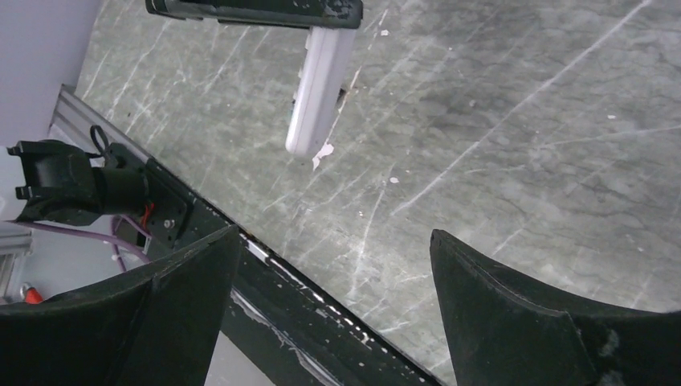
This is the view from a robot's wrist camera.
- How far must the end effector move forward until its tips are level with the white remote control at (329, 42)?
- 82 millimeters
- Sighting down the gripper, is the white remote control within 30 millimeters of that line?
- No
